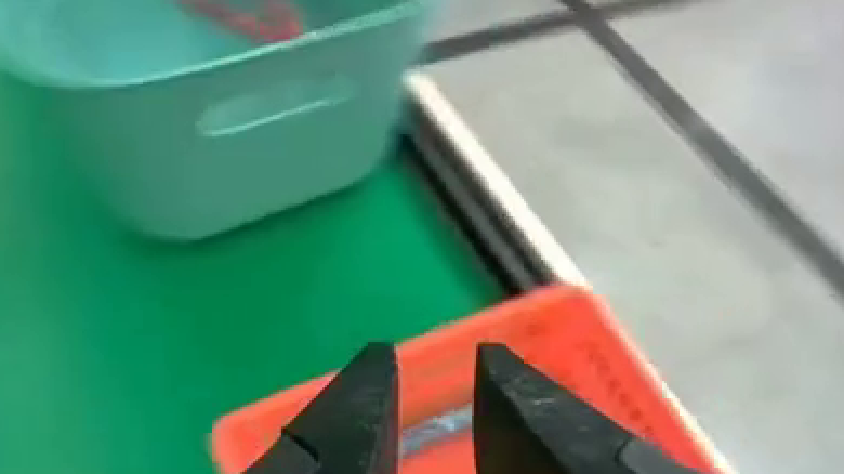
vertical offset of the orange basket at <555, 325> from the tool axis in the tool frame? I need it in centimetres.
down: 6.7
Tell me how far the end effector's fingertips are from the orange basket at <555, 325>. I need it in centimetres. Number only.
18.2
